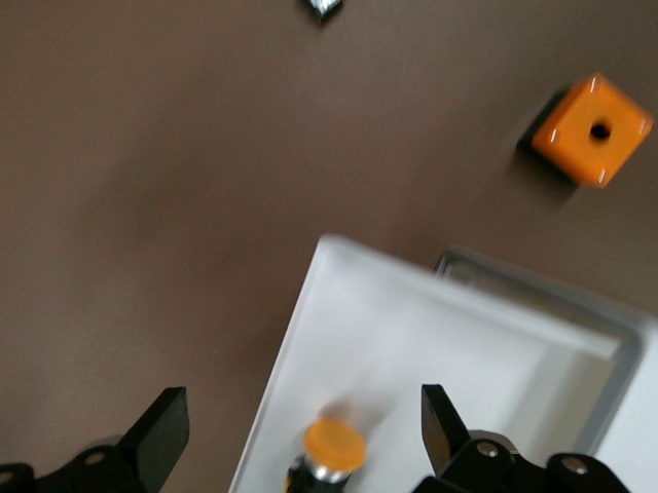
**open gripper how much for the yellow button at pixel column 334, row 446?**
It's about 3.7 cm across.

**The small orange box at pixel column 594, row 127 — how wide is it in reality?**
It's about 8.5 cm across.

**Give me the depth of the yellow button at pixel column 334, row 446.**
About 23.6 cm from the camera.

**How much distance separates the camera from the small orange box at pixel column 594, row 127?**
That's 39.3 cm.

